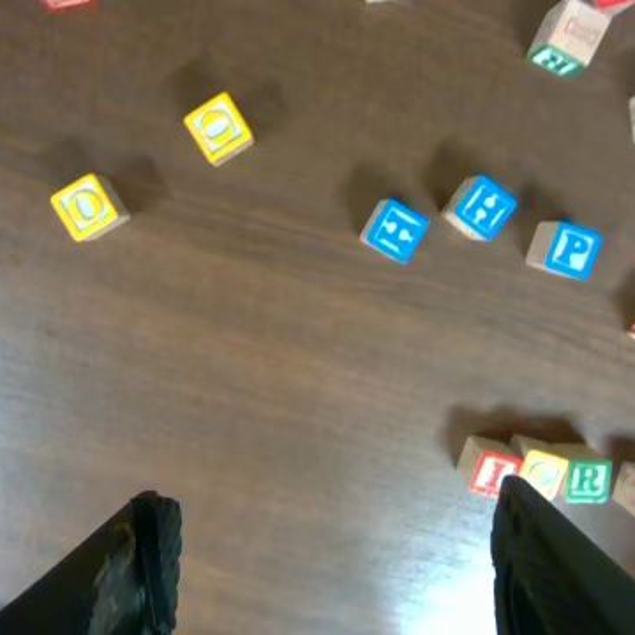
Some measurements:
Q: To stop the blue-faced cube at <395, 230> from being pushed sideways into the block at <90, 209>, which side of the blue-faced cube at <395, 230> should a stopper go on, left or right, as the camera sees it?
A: left
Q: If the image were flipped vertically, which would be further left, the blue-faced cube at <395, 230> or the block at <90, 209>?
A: the block
